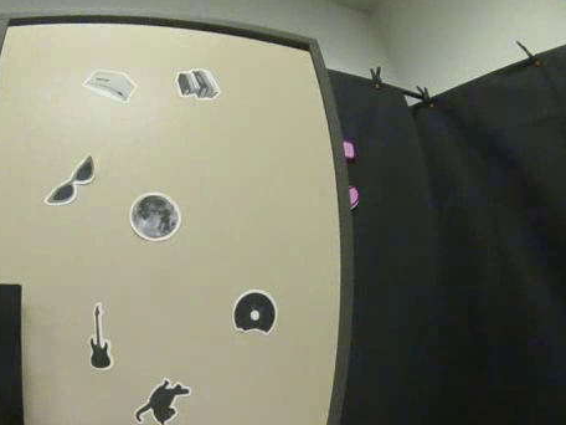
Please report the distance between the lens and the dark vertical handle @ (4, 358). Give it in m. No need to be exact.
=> Around 0.22m.
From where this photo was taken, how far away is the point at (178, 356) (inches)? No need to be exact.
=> About 11in from the camera.
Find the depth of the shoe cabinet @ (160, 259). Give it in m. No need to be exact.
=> Roughly 0.30m.
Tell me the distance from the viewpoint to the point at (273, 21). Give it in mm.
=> The point at (273, 21) sits about 1429mm away.
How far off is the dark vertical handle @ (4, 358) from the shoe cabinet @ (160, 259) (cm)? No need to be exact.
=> ~15cm
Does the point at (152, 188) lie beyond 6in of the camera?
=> yes
